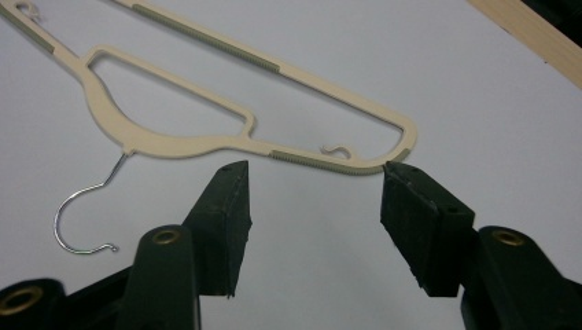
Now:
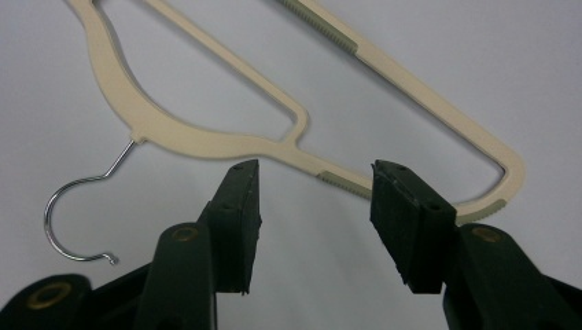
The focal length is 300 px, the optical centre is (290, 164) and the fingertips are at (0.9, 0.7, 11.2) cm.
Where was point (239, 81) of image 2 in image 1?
[200, 102]
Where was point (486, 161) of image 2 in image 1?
[388, 126]
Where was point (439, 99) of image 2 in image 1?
[345, 92]
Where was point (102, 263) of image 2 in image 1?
[103, 253]
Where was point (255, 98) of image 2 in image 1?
[214, 110]
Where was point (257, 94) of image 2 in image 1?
[214, 108]
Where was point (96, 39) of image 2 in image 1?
[92, 91]
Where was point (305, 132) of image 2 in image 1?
[254, 127]
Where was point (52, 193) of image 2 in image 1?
[60, 204]
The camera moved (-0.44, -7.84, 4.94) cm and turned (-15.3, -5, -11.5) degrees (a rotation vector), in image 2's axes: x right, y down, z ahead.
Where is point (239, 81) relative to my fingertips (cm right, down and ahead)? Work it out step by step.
Same point in image 1: (200, 102)
Lens distortion: small
Without the rotation = (200, 102) rotated by (15.3, 5, 11.5) degrees = (244, -2)
Shift in y = -2 - 81 = -83 px
Pixels from centre = -2 - 164 = -166 px
Depth = (focal length · move down - pixels from centre · move ahead) / shift = (300 · (-7.84) - (-166) · 4.94) / (-83) = (-2352 - (-820.04)) / (-83) = -1531.96 / (-83) = 18.5 cm
Right of the camera = (x - centre x) · depth / focal length = (239 - 290) · 18.5 / 300 = -3.1 cm
Down from the camera = (y - centre y) · depth / focal length = (81 - 164) · 18.5 / 300 = -5.1 cm
Offset = (right, down, depth) - fingertips = (-3.1, -5.1, 18.5) - (0.9, 0.7, 11.2) = (-4.0, -5.8, 7.3) cm
Between the fingers? no
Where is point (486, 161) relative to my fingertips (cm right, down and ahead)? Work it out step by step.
Same point in image 1: (388, 126)
Lens distortion: small
Without the rotation = (388, 126) rotated by (15.3, 5, 11.5) degrees = (440, 63)
Shift in y = 63 - 161 = -98 px
Pixels from centre = 63 - 164 = -101 px
Depth = (focal length · move down - pixels from centre · move ahead) / shift = (300 · (-7.84) - (-101) · 4.94) / (-98) = (-2352 - (-498.94)) / (-98) = -1853.06 / (-98) = 18.9 cm
Right of the camera ≈ 12.5 cm
Down from the camera ≈ -0.2 cm
Offset = (right, down, depth) - fingertips = (12.5, -0.2, 18.9) - (0.9, 0.7, 11.2) = (11.6, -0.9, 7.7) cm
Between the fingers? no
